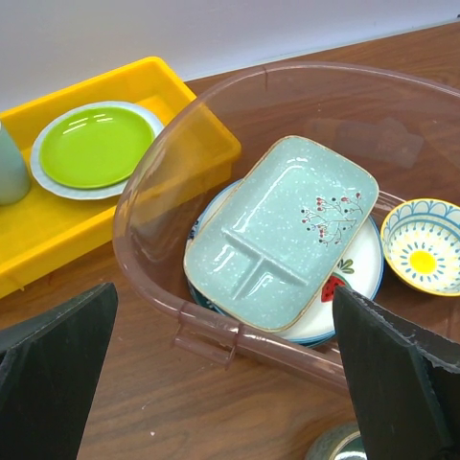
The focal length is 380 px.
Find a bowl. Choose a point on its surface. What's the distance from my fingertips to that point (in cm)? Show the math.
Where the fingertips would meet: at (223, 294), depth ~ 14.8 cm
Bowl: at (439, 248), depth ~ 45.3 cm
Forward = object depth - fingertip depth = 45.3 - 14.8 = 30.5 cm
Right of the fingertips ~ 24.7 cm
Down from the fingertips ~ -0.5 cm
Distance = sqrt(forward**2 + right**2 + down**2) = sqrt(30.5**2 + 24.7**2 + (-0.5)**2) = 39.3 cm
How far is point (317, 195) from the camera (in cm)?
42.6
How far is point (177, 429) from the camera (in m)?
0.36
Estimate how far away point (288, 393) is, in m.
0.38
